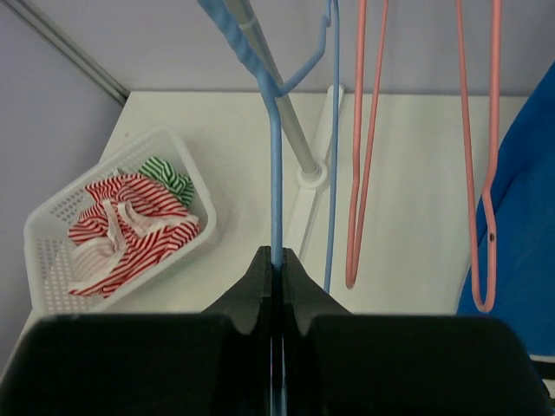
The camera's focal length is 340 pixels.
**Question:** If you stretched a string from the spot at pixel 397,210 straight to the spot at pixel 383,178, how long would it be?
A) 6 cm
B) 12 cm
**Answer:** A

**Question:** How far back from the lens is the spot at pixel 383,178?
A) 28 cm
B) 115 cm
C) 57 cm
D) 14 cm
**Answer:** C

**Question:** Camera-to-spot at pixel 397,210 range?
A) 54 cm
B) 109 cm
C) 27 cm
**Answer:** A

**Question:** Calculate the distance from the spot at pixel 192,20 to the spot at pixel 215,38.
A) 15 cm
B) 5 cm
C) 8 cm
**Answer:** B

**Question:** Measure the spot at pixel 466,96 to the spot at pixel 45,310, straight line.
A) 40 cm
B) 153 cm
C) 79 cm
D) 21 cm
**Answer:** C

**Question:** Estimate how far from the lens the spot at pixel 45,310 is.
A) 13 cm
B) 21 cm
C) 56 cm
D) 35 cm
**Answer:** C

